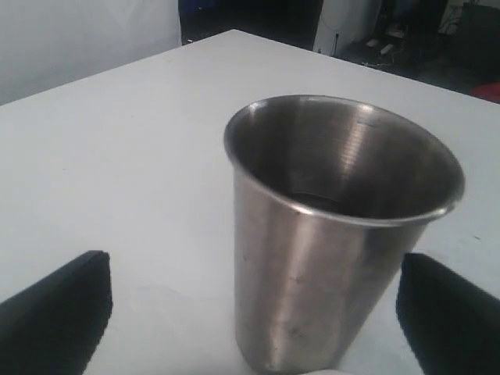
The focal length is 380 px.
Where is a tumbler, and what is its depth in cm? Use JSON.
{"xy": [336, 235], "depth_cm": 11.5}
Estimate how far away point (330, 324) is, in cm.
15.3
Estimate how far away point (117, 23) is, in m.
0.534
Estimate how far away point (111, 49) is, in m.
0.542
